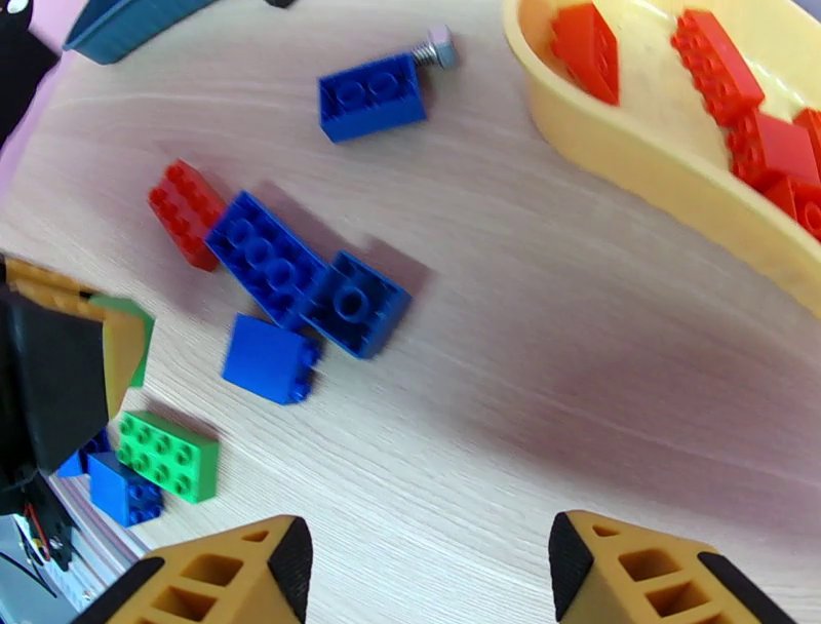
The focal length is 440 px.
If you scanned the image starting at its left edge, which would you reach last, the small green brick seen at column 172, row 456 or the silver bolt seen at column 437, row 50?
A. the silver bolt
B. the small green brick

A

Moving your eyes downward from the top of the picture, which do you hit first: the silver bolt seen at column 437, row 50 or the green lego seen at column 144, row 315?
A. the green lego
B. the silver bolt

B

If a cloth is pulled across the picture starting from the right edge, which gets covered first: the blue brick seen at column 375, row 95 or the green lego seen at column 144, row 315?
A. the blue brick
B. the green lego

A

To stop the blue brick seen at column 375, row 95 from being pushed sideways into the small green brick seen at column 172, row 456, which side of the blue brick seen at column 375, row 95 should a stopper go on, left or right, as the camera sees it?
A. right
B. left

B

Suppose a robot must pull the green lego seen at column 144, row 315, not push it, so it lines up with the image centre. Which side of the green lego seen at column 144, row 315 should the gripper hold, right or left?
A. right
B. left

A

